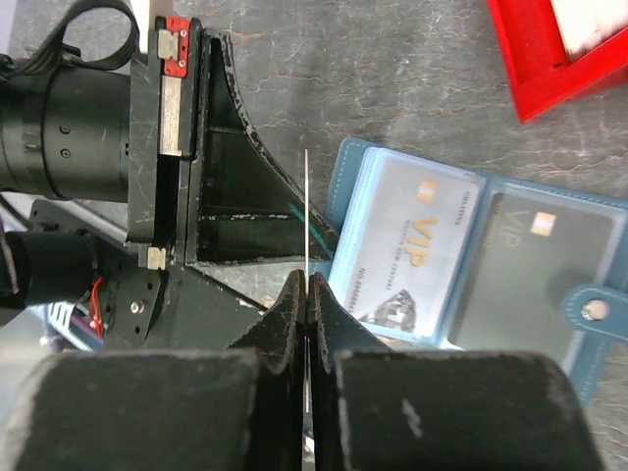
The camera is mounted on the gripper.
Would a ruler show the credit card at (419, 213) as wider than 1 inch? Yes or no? Yes
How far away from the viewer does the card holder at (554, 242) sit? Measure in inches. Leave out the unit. 7.7
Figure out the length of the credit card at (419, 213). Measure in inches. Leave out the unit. 3.8
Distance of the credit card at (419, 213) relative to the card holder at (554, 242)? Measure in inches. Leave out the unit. 2.8
